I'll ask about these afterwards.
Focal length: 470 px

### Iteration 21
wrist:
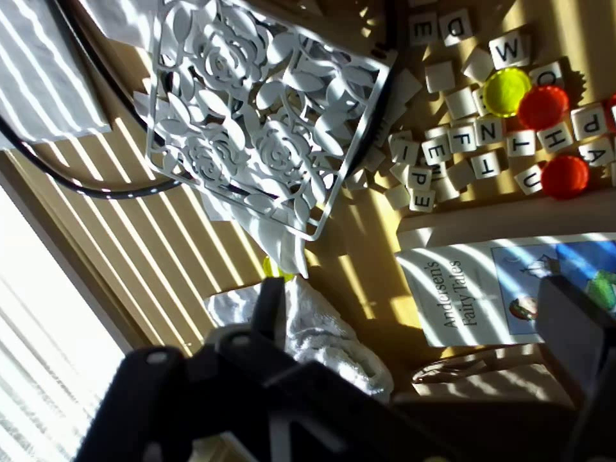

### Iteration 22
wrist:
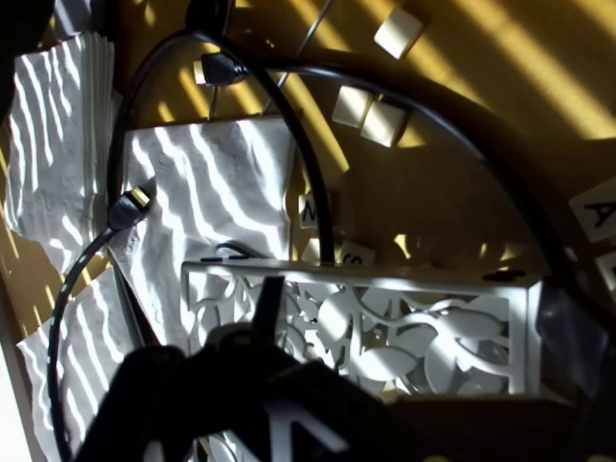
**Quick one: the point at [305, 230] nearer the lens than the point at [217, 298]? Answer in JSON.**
{"result": false}

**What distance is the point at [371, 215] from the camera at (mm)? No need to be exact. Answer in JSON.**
{"result_mm": 240}

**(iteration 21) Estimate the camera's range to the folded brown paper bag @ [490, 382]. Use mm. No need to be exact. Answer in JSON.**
{"result_mm": 424}

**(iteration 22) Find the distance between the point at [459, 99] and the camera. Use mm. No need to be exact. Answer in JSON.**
{"result_mm": 214}

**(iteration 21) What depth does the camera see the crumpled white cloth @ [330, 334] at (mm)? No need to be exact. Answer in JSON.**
{"result_mm": 473}

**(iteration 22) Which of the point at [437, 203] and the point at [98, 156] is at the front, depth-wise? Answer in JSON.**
{"result": "point at [437, 203]"}

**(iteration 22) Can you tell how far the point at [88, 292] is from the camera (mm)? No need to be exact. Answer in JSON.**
{"result_mm": 379}

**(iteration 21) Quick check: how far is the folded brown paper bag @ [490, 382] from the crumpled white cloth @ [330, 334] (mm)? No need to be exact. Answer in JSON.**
{"result_mm": 157}

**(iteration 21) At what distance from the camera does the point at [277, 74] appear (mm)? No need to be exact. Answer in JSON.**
{"result_mm": 319}

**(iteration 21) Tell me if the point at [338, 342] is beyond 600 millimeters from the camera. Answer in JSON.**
{"result": false}

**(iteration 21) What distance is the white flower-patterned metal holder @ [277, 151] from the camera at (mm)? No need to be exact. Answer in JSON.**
{"result_mm": 352}

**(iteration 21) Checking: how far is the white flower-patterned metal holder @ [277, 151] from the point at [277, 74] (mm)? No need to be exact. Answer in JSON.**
{"result_mm": 57}

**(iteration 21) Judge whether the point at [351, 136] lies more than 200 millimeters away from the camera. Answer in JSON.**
{"result": true}

